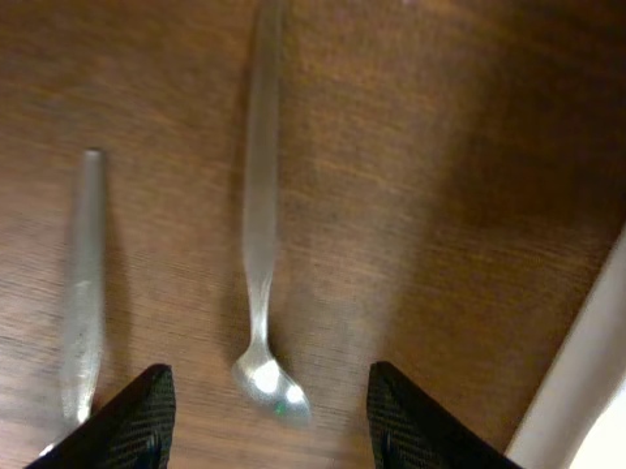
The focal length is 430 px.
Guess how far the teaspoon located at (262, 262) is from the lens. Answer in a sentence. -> From the viewpoint of this photo, the teaspoon located at (262, 262) is 134 mm away.
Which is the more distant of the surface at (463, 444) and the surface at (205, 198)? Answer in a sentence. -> Looking at the surface at (463, 444) and the surface at (205, 198), the one further back is the surface at (205, 198).
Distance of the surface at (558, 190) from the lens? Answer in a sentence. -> Seen from the camera, the surface at (558, 190) lies at a depth of 134 mm.
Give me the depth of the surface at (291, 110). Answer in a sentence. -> In camera coordinates, the surface at (291, 110) has a depth of 121 mm.
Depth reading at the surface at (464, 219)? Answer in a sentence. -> The distance from the camera to the surface at (464, 219) is 135 mm.
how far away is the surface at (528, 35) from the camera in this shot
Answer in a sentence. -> Along the camera's viewing axis, the surface at (528, 35) is 121 mm out.
